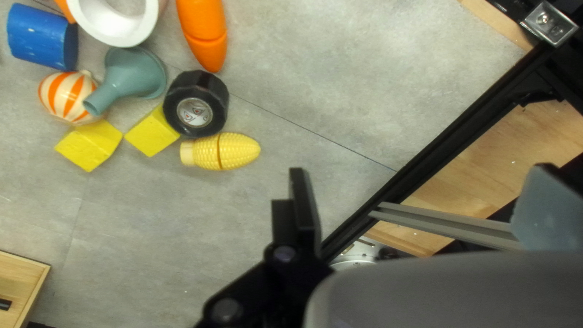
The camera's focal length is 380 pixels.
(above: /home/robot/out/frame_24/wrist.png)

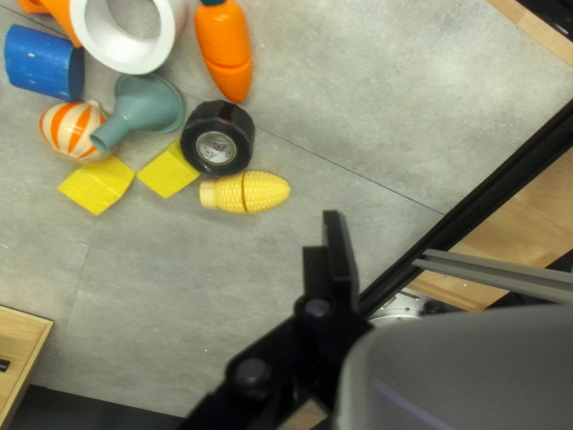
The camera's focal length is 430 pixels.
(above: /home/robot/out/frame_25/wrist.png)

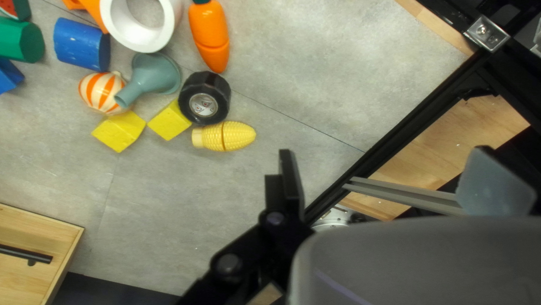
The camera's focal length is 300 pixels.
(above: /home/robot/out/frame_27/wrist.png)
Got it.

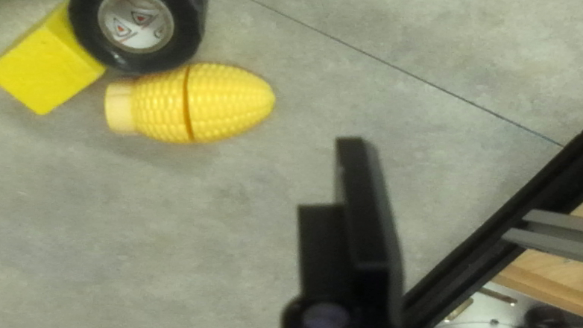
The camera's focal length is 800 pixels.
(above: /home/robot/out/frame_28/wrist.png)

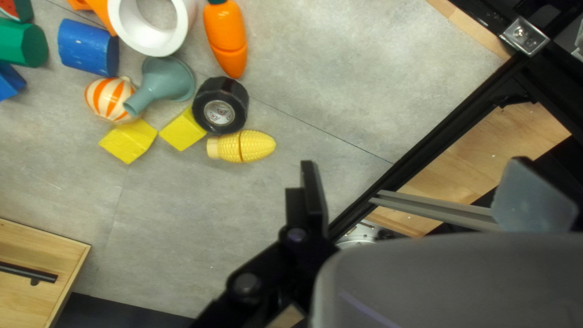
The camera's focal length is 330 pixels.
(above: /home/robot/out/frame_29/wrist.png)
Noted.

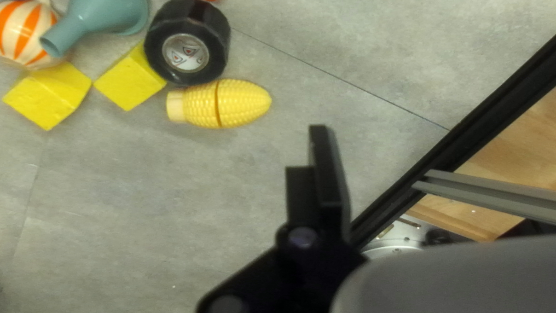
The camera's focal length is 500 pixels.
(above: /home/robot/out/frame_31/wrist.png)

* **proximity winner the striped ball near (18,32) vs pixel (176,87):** the striped ball near (18,32)
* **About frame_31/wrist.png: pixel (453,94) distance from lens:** 38.6cm
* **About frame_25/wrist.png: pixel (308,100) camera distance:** 33.8cm
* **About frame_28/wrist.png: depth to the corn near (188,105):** 36.3cm
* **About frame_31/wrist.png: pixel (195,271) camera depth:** 58.9cm
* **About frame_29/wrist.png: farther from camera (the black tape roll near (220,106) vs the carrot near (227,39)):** the black tape roll
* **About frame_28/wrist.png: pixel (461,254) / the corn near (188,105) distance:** 20.0cm
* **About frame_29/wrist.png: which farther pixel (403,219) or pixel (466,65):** pixel (403,219)
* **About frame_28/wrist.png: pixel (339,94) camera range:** 39.6cm
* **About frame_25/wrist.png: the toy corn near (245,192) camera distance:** 36.4cm
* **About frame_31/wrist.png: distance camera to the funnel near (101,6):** 32.0cm
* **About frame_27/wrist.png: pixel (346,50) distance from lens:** 31.8cm
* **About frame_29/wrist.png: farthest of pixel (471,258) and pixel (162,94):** pixel (162,94)
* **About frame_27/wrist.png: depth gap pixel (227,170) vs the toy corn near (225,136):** 8.6cm
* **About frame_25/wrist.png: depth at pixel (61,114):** 31.8cm
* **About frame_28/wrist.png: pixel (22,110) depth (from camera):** 41.2cm
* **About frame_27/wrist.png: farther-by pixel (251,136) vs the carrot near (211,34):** 9.3cm
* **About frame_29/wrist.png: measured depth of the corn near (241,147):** 36.2cm
